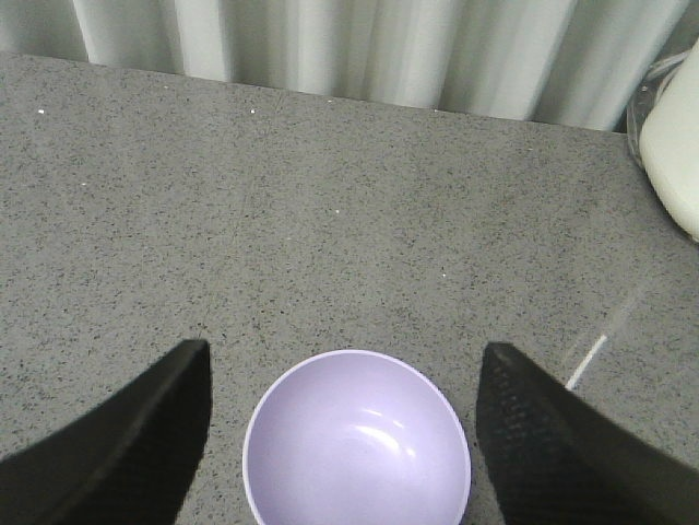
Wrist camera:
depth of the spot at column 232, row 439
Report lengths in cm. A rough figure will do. The camera is separated from the spot at column 232, row 439 by 37 cm.
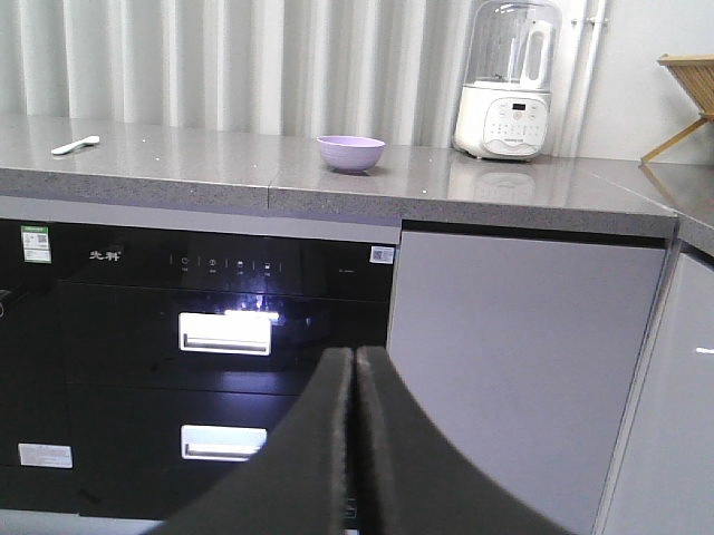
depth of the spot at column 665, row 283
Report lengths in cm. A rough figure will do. The camera is separated from the spot at column 665, row 283 by 98 cm.
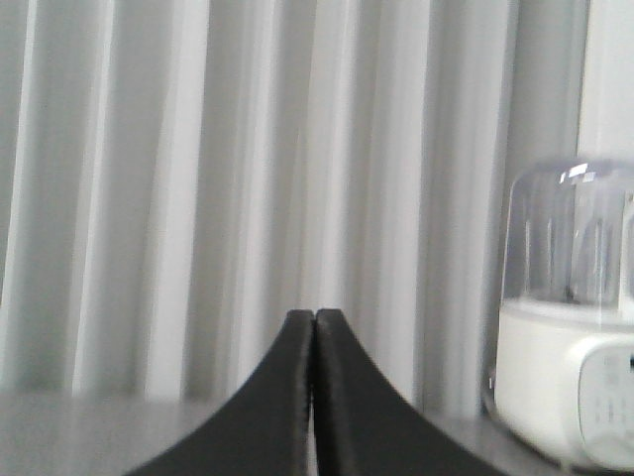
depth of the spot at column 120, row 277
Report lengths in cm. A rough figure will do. The camera is separated from the spot at column 120, row 277 by 81 cm.
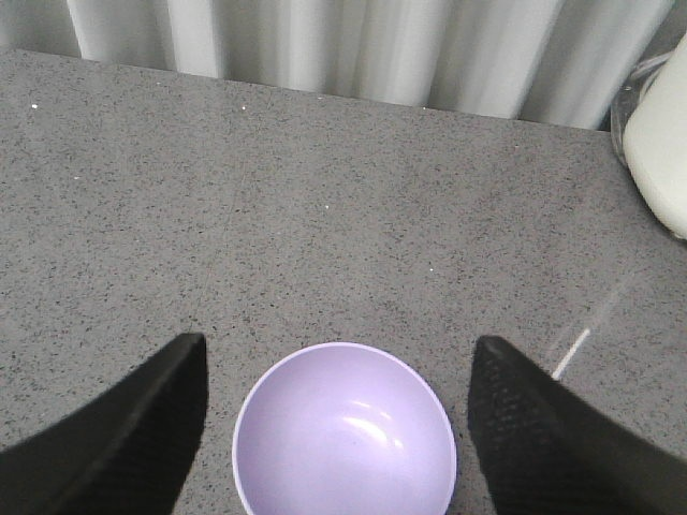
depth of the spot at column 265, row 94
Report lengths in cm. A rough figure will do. The camera is separated from the spot at column 265, row 94 by 65 cm.
